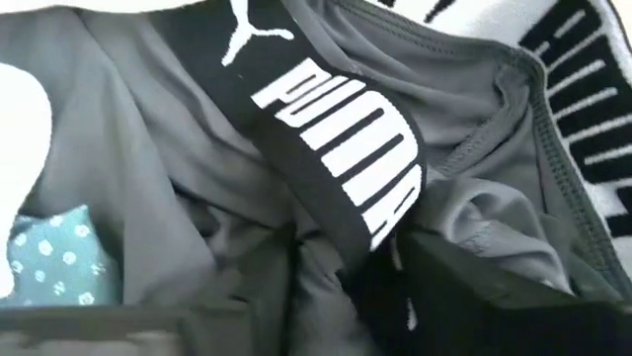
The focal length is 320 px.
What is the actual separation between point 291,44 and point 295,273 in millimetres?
81

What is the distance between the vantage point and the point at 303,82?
0.112 meters

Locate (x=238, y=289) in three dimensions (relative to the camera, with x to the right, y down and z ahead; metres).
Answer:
(-0.016, 0.021, 0.062)

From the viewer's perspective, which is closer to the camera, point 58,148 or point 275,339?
point 275,339

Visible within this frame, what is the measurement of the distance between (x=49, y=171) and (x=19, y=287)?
0.115 ft

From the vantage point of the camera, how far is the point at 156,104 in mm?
109

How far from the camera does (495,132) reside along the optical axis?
0.121 meters

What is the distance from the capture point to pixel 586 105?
115mm

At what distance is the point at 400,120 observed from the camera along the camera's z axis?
10.8 cm

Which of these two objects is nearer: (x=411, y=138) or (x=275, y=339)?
(x=275, y=339)

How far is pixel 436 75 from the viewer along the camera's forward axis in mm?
127

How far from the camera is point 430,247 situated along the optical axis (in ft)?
0.272

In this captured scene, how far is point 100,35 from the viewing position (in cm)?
11.3

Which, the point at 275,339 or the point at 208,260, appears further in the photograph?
the point at 208,260

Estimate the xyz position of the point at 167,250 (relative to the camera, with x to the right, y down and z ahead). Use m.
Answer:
(-0.047, 0.022, 0.096)

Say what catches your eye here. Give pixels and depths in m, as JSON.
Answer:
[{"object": "grey garment", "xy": [315, 251], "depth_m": 0.100}, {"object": "black lettered waistband", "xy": [336, 157], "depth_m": 0.097}]

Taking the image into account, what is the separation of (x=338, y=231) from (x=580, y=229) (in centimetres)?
9.1

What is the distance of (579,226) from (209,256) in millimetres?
129
